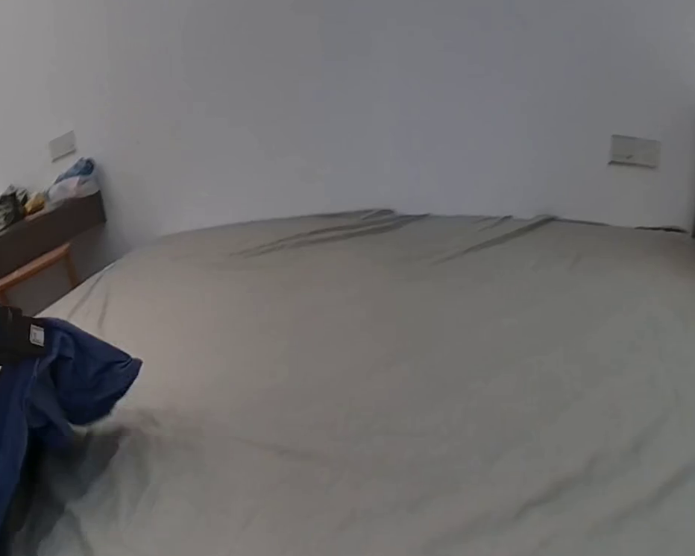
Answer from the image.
**Question:** What's the camera depth reading for the point at (471, 474)?
[A] 5.4 in [B] 14.1 in [C] 22.8 in [D] 8.7 in
**Answer:** [B]

**Question:** distance from camera to the point at (367, 510)?
[A] 8.8 in [B] 19.9 in [C] 13.2 in [D] 5.8 in
**Answer:** [C]

**Question:** How much distance separates the camera from the point at (307, 150)?
[A] 87.2 in [B] 55.9 in
**Answer:** [B]

**Question:** quick q: the point at (389, 129) under 100 in from the cam?
[A] Yes [B] No
**Answer:** [A]

**Question:** Determine whether the point at (690, 288) is positioned farther from the camera than the point at (150, 300).
[A] No [B] Yes
**Answer:** [A]

